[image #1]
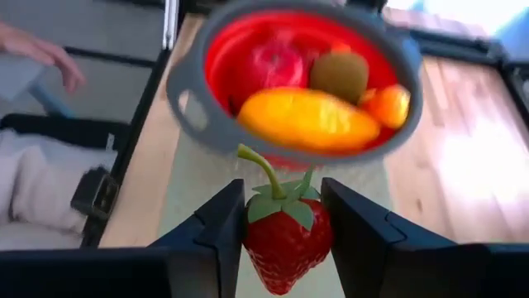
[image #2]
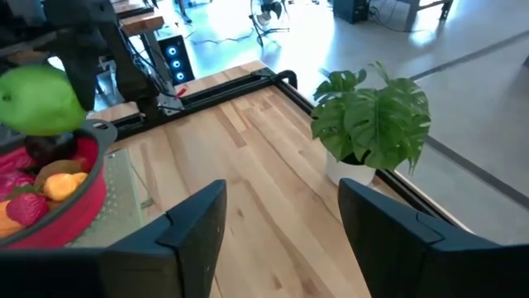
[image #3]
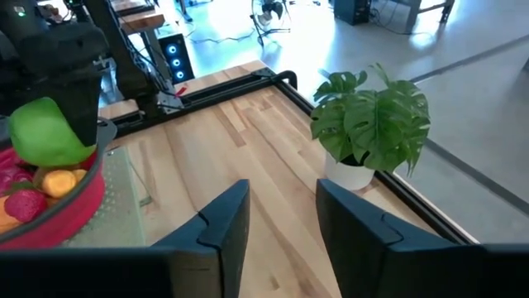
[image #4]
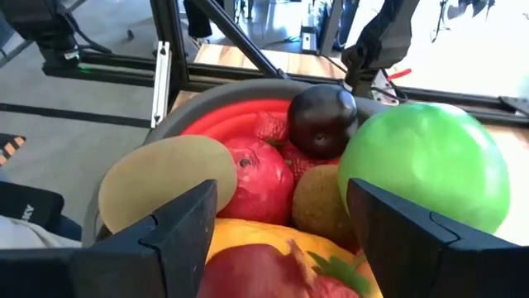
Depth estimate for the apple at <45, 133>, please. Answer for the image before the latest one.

26.9 centimetres

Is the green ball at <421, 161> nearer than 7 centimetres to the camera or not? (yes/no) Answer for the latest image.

no

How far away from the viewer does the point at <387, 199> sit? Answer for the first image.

26.4 centimetres

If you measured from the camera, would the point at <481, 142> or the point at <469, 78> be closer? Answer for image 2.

the point at <481, 142>

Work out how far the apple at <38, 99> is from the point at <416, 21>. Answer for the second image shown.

385.6 centimetres

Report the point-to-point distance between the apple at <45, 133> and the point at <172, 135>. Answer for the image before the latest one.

42.7 centimetres

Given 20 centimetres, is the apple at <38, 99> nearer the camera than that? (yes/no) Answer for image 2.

no

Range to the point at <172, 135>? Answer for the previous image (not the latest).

69.5 centimetres

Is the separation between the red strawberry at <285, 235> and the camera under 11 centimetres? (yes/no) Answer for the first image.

yes

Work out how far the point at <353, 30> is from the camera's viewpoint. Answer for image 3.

326.3 centimetres

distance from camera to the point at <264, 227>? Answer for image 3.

48.0 centimetres

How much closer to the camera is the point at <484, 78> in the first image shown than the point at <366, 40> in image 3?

242.0 centimetres

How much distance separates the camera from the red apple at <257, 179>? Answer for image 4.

18.0 centimetres

